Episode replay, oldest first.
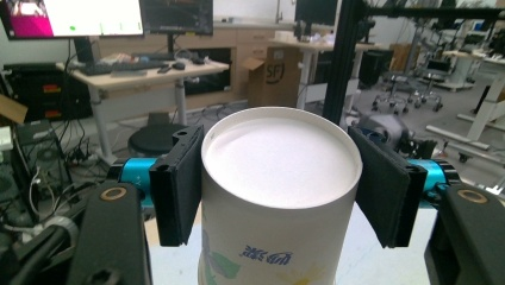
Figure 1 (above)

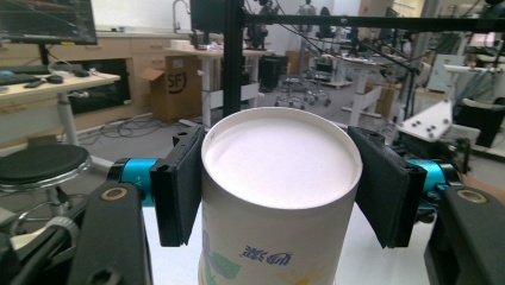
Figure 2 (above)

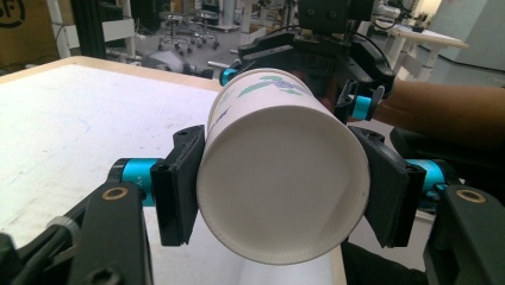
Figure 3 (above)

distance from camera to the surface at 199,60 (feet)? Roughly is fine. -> 10 feet.
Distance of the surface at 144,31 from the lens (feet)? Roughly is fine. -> 12 feet.
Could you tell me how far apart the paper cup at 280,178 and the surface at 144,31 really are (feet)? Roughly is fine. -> 14 feet.
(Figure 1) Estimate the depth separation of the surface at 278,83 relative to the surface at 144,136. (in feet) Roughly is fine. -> 5 feet.
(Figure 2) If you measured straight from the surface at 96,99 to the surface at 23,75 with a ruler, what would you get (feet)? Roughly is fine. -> 4 feet.
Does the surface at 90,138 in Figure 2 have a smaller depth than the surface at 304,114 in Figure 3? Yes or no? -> No.
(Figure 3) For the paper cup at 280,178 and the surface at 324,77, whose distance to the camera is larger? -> The surface at 324,77.
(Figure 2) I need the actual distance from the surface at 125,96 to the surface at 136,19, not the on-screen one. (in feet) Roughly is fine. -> 3 feet.
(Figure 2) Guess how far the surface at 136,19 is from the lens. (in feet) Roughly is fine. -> 10 feet.
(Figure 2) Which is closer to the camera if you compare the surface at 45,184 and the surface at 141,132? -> The surface at 45,184.
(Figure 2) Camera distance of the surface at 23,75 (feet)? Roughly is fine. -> 4 feet.
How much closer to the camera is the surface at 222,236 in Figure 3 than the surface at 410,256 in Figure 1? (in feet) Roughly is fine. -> 1 foot.
